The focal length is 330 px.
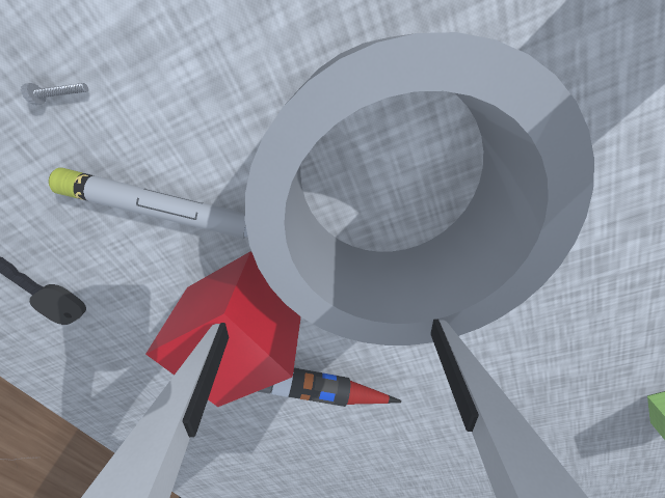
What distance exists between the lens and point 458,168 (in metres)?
0.135

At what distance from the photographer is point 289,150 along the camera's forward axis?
85mm

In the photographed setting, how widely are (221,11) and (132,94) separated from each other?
4.6 centimetres

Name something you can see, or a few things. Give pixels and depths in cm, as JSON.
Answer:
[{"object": "bolt", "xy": [42, 93], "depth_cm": 11.8}, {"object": "marker", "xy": [147, 201], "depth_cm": 13.5}, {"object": "key", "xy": [47, 297], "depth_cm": 17.2}, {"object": "cube", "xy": [248, 327], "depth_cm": 13.1}]

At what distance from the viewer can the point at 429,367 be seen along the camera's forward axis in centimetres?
20.3

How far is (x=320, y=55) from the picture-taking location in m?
0.114

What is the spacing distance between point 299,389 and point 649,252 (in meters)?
0.193

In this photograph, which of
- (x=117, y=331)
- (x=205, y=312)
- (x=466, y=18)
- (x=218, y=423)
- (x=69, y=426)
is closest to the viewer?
(x=466, y=18)

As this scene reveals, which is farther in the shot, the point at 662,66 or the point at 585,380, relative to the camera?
the point at 585,380

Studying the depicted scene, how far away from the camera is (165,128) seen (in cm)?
12.9

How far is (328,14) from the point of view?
108mm

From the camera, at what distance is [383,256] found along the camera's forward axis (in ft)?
0.504

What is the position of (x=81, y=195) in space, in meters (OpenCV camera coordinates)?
(-0.102, -0.022, 0.133)

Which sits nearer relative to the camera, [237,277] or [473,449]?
[237,277]

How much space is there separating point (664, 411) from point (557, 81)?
0.806ft

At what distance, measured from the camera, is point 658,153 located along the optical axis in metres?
0.130

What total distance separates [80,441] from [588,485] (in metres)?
0.600

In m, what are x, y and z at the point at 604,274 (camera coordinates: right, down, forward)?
(0.136, 0.013, 0.163)
